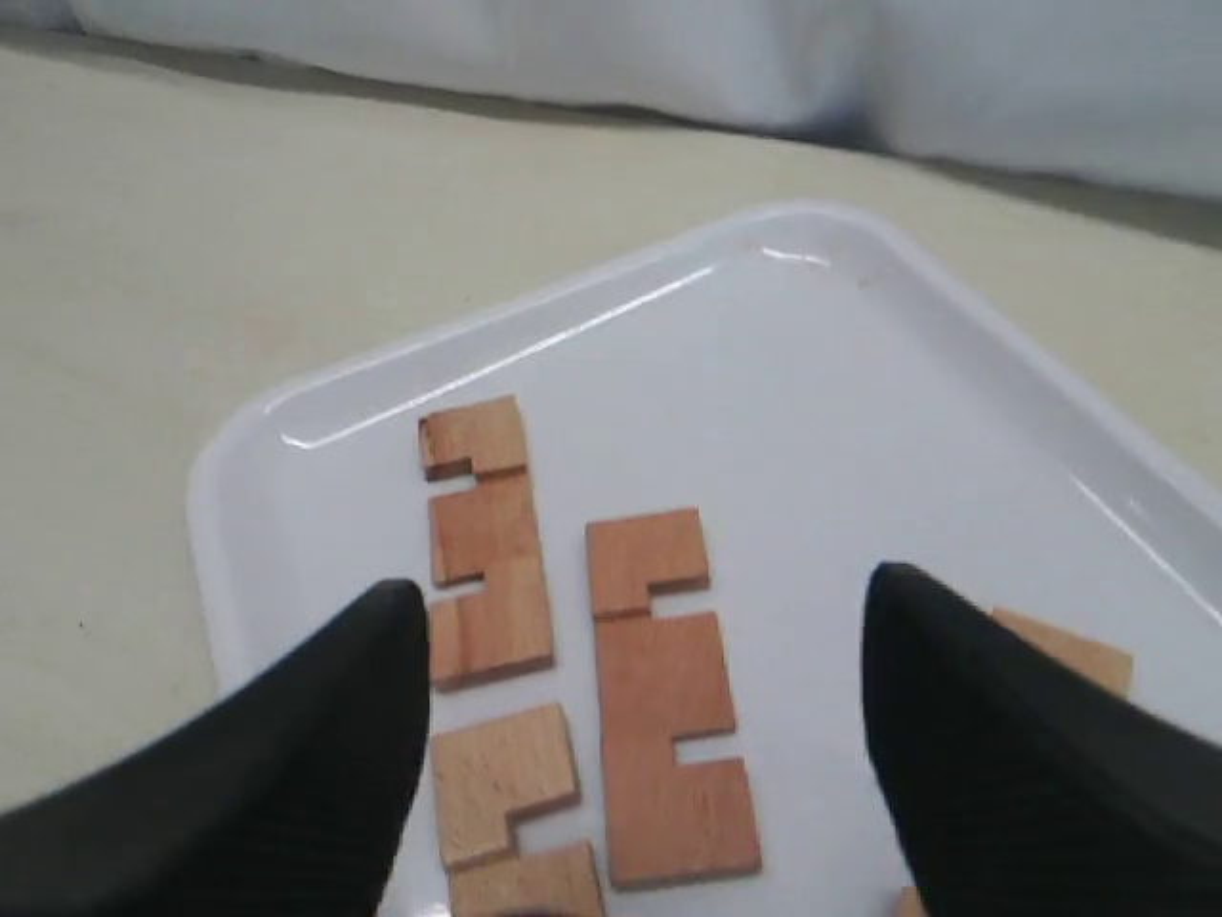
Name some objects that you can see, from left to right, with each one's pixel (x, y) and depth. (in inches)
1. wooden puzzle piece: [484, 440]; 9.2 in
2. wooden puzzle piece: [485, 524]; 8.6 in
3. wooden puzzle piece: [491, 776]; 7.0 in
4. wooden puzzle piece: [503, 629]; 7.8 in
5. wooden puzzle piece: [631, 560]; 8.1 in
6. wooden puzzle piece: [663, 682]; 7.4 in
7. white plastic tray: [831, 404]; 9.2 in
8. white fabric: [1104, 90]; 9.9 in

